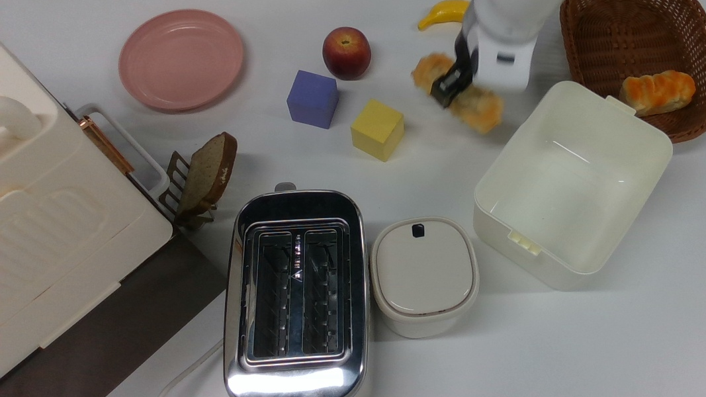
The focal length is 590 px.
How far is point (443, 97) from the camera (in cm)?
78.7
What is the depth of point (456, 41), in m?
0.754
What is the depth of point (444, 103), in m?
0.819
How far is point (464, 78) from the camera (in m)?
0.780
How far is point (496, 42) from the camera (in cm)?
66.9
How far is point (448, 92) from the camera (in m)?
0.770
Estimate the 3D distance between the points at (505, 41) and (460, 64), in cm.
10.2
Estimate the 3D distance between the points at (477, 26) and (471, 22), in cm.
1.6
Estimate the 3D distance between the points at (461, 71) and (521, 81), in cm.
11.3
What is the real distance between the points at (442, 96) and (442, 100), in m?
0.014
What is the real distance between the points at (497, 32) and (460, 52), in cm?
9.5
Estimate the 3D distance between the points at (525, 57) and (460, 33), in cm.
10.2
